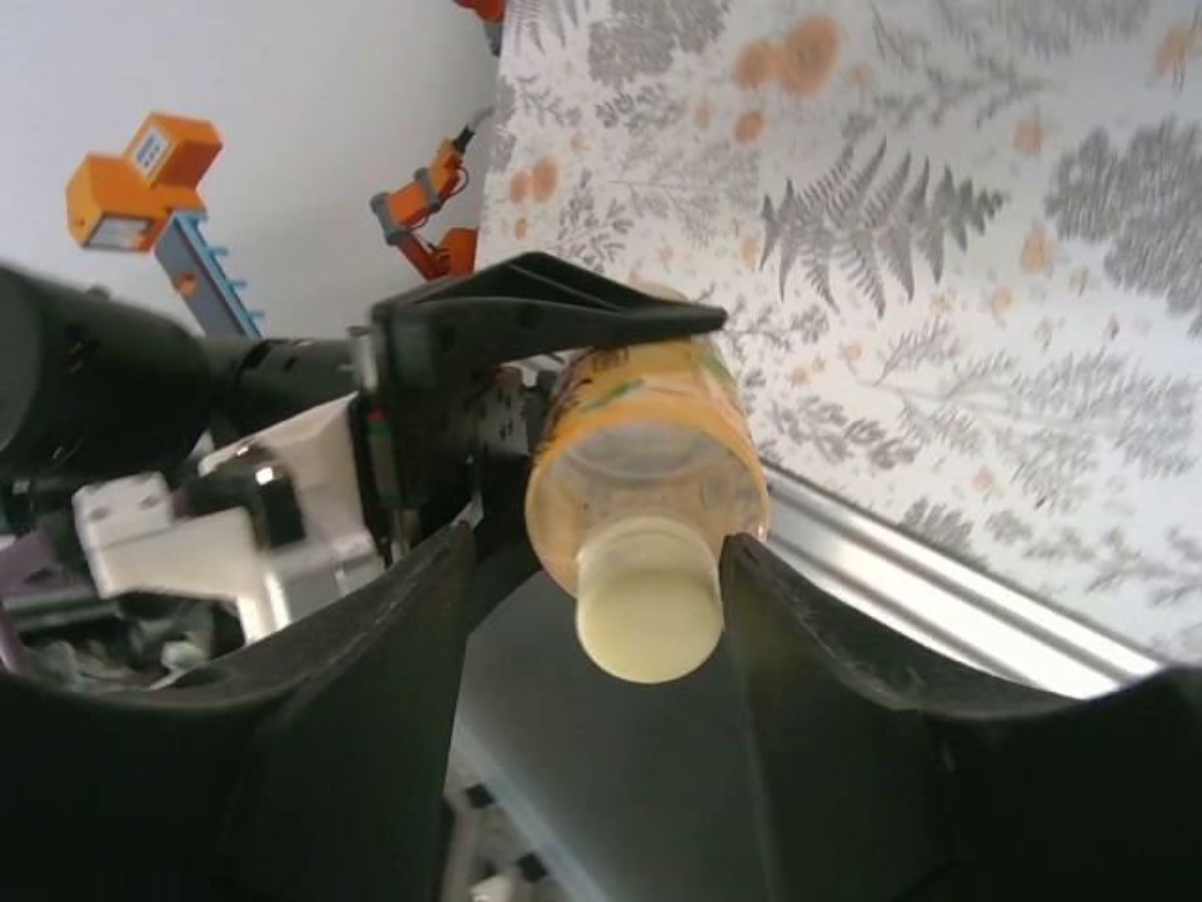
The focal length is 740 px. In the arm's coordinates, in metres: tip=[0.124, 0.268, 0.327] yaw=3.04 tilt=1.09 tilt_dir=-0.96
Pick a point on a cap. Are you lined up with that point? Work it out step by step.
Cap: at (648, 606)
Where the gripper would land if lowered straight down: (618, 538)
Gap right in the image ≈ 0.011 m
Gap up in the image ≈ -0.011 m
Image right, in the arm's axes = (cos(yaw), sin(yaw)) = (cos(3.04), sin(3.04)) = (-0.995, 0.101)
Image up, in the arm's axes = (-sin(yaw), cos(yaw)) = (-0.101, -0.995)
Move = gap right · image right + gap up · image up = 0.011 · (-0.995, 0.101) + (-0.011) · (-0.101, -0.995) = (-0.010, 0.012) m
Goal = tip + move = (0.124, 0.268) + (-0.010, 0.012) = (0.114, 0.280) m
Distance to move = √((-0.010)² + 0.012²) = 0.016 m
Lined up (within 0.02 m)? 0.016 < 0.02, so yes
